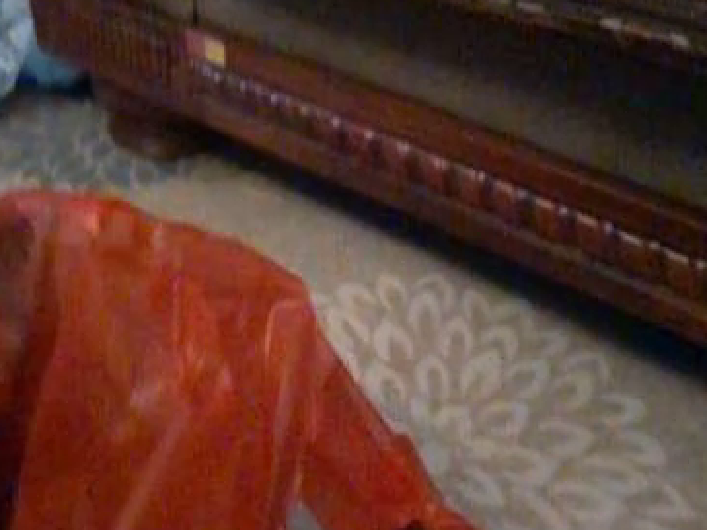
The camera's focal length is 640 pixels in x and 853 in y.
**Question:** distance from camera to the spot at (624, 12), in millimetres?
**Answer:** Looks like 423mm.

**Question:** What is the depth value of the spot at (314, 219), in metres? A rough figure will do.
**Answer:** It's about 0.80m away.

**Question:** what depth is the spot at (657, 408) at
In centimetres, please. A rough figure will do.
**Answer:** Estimated at 60cm.

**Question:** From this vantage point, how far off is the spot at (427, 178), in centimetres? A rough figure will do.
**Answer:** The spot at (427, 178) sits about 63cm away.

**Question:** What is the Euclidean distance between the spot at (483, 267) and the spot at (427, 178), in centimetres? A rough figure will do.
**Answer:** ~15cm

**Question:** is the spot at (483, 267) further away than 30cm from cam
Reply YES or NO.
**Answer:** YES.

